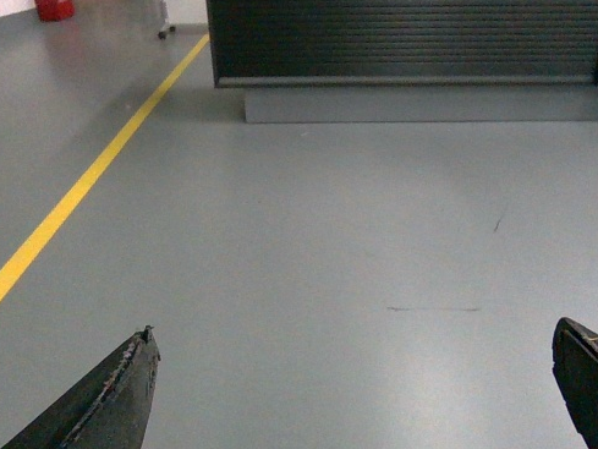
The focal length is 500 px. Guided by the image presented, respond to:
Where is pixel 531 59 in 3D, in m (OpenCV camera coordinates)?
(0.796, -0.567, 1.655)

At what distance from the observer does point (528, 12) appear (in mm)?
1586

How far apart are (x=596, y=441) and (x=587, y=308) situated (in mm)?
1006

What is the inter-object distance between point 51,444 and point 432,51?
5.812 feet

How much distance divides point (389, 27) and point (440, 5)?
17.6 cm

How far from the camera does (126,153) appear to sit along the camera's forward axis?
5.277 ft

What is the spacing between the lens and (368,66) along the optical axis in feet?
5.531

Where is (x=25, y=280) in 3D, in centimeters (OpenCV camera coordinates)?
(-57.7, 11.9, 104.1)

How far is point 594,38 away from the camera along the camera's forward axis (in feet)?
5.307

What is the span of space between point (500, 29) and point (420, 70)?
0.945ft

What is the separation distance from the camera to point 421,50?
1.655 m

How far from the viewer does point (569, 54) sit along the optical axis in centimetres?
164.4

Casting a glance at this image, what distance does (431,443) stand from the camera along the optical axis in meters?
0.719

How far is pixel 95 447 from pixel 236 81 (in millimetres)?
1743

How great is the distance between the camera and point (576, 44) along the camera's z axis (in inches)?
64.09

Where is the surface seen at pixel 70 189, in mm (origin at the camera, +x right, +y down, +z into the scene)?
(-646, -101, 1398)

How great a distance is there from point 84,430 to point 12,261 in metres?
1.193

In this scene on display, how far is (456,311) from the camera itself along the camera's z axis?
945 mm
